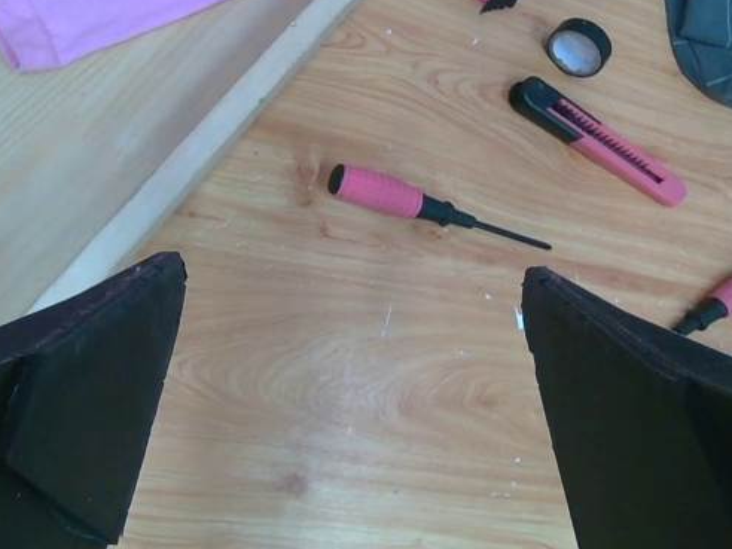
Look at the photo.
Held up as a printed transparency and seen from its reverse side, which side of the pink utility knife @ x=540, y=103 would the pink-handled screwdriver @ x=378, y=192 be on, right or left?
right
In this frame rotated by 180 degrees, is the small black tape roll @ x=579, y=45 to the left or right of the pink-handled screwdriver @ x=378, y=192?
left
If the camera pans steadily, which direction, left or right, keeps the pink utility knife @ x=540, y=103 in view the longest?
right
In a Cartesian frame with y pointing up over the image, would subtracting the y of the small black tape roll @ x=579, y=45 from the y of the pink-handled screwdriver @ x=378, y=192 give a positive or negative number?
negative
